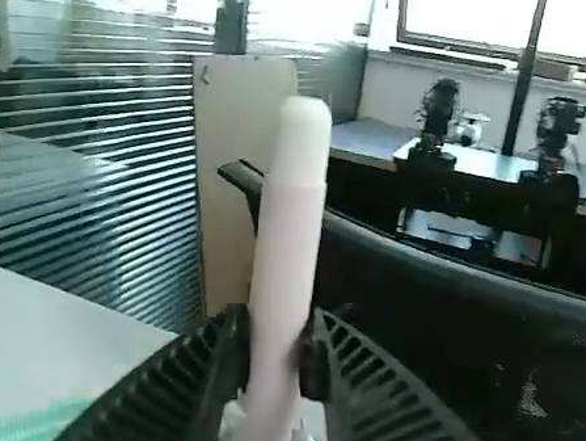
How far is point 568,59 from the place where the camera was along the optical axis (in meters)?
2.046

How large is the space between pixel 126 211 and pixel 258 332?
1052 mm

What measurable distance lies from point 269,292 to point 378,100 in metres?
2.144

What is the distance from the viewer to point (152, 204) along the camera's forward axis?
46.88 inches

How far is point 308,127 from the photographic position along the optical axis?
0.121 m

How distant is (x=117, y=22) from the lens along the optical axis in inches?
41.12

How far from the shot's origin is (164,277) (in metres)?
1.263

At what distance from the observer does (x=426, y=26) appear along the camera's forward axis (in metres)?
2.243

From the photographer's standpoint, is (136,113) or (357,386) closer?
(357,386)

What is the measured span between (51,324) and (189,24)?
0.756 metres

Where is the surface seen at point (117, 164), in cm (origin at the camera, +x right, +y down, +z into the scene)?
(-32.1, -10.2, 110.0)

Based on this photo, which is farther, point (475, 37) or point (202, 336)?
point (475, 37)

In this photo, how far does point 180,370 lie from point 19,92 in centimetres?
91.7

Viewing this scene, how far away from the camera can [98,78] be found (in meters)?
1.032

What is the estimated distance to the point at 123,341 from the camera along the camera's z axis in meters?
0.627

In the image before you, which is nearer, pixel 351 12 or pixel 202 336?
pixel 202 336

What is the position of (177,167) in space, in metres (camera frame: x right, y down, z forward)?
(-0.238, -0.109, 1.234)
